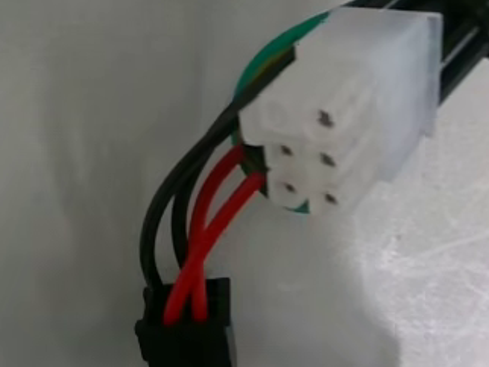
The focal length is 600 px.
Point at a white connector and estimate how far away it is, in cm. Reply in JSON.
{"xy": [351, 103], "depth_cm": 5.2}
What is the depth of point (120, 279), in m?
0.097
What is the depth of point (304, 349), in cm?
10.3
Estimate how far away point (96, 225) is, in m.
0.094
